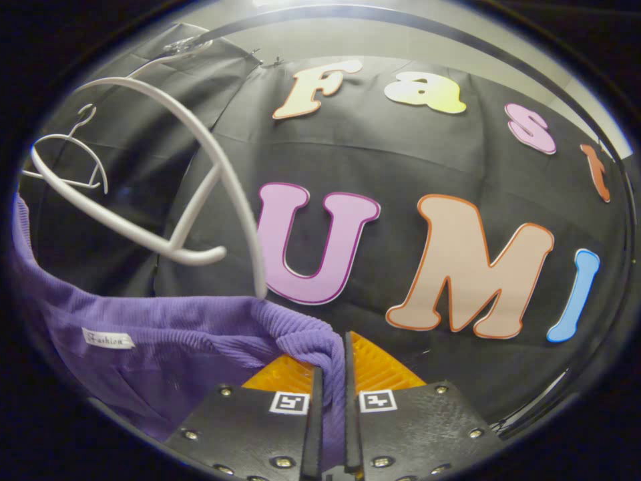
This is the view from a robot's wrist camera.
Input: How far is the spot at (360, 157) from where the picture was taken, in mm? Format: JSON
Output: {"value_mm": 433}
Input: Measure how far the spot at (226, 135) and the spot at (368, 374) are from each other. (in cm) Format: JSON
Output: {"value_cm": 75.5}
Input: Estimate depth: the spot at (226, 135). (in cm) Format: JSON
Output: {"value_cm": 57.3}
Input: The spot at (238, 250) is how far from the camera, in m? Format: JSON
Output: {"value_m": 0.536}
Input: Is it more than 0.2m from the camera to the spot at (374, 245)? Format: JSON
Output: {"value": true}
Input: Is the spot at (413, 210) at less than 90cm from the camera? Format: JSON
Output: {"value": true}
